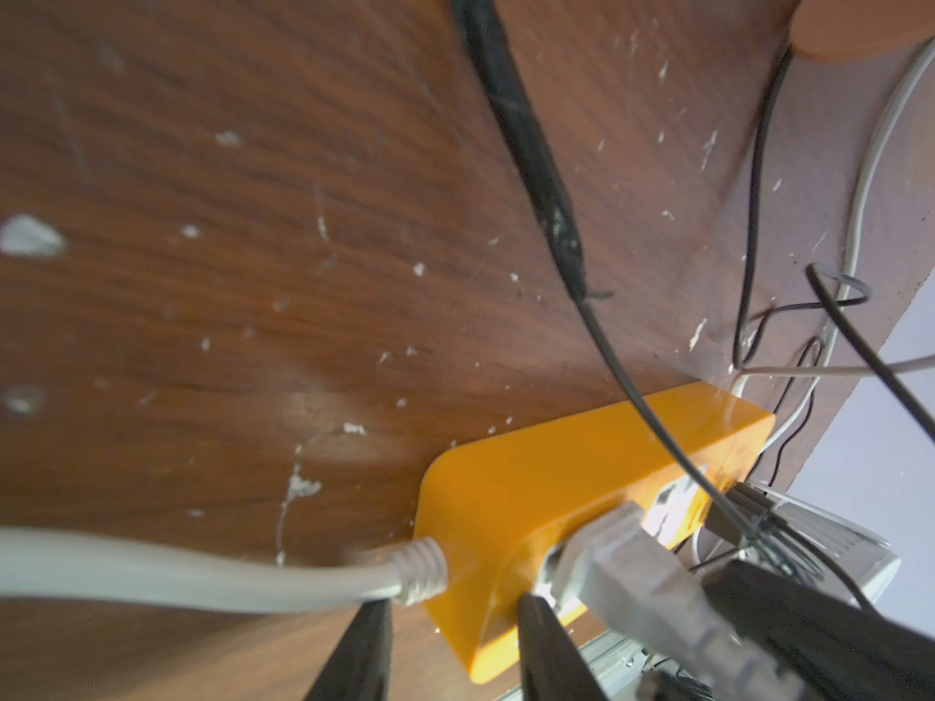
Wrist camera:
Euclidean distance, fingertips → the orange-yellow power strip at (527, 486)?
30 millimeters
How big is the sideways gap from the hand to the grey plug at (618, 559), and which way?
right by 39 millimeters
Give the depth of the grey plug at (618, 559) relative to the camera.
92 millimeters
